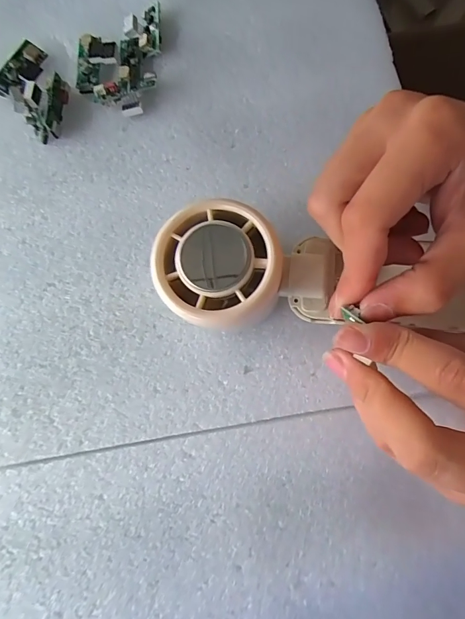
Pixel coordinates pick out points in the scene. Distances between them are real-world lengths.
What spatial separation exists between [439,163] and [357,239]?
0.04 m

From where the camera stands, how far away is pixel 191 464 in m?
0.21

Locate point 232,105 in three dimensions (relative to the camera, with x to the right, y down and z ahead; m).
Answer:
(0.001, -0.128, 0.232)

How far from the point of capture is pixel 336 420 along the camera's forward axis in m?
0.20

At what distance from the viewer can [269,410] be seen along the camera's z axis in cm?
20.9

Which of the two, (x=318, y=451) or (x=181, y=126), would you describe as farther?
(x=181, y=126)

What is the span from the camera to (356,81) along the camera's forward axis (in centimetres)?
22.7

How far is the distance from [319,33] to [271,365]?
0.707ft

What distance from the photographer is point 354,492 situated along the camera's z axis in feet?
0.66

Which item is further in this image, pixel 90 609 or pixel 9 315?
pixel 9 315

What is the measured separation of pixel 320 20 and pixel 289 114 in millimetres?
78

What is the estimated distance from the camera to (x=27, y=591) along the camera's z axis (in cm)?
21.0

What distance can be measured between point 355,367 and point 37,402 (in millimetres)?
162

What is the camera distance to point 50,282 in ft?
0.75

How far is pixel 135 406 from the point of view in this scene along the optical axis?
215 mm

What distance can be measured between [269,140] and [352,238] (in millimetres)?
118

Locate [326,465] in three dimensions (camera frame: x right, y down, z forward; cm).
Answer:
(4.9, 7.7, 20.4)

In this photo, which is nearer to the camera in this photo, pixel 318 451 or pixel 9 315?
pixel 318 451

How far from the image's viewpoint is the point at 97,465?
213 millimetres

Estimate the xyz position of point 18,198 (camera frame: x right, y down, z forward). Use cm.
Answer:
(-12.2, -6.6, 23.8)

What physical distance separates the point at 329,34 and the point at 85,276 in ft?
0.71
